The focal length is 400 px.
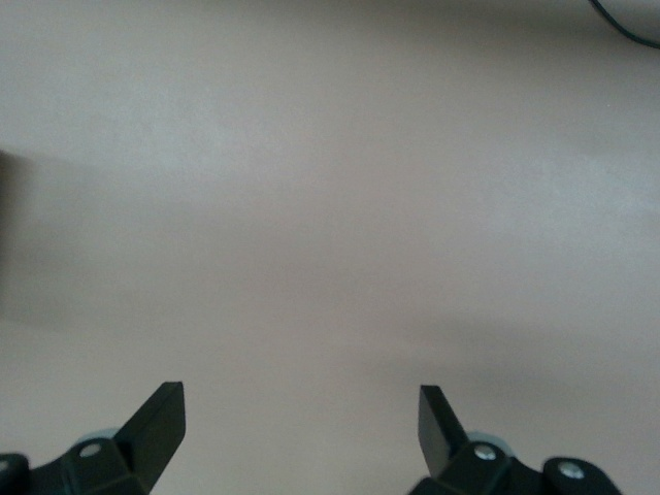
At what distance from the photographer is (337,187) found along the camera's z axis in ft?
1.834

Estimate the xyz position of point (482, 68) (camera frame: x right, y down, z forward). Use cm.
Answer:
(20.4, -24.7, 54.2)

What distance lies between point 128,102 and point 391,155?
375 mm

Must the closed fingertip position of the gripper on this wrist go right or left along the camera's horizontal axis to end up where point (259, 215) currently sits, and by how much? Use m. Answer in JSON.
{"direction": "left", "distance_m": 0.093}

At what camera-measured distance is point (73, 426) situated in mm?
595

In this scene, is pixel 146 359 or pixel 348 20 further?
pixel 146 359

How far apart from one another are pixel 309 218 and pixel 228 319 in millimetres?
188

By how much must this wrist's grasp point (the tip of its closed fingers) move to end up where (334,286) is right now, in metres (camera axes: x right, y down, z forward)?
(0.014, -0.007, 0.406)

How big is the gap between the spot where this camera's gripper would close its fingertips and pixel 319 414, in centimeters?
45.8

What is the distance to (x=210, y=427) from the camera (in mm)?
590

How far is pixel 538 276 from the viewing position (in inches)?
22.14

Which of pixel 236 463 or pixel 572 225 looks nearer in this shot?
pixel 572 225

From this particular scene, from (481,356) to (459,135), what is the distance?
0.315m

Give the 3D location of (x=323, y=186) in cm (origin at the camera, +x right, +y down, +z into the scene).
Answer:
(-1.3, -8.8, 55.9)

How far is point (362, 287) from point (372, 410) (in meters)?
0.183

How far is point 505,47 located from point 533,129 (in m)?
0.117

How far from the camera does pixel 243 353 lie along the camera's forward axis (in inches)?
22.83

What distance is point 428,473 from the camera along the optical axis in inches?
23.35

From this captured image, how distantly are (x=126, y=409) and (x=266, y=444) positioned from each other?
216 millimetres

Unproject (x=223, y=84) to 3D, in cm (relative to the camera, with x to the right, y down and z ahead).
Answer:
(-15.1, -22.9, 55.0)

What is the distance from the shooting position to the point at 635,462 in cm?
57.8

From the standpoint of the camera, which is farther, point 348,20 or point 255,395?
point 255,395

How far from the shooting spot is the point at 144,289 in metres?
0.576

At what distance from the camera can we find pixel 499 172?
0.552 meters

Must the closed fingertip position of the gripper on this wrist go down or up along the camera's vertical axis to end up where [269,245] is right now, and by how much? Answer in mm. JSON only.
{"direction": "up", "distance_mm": 64}
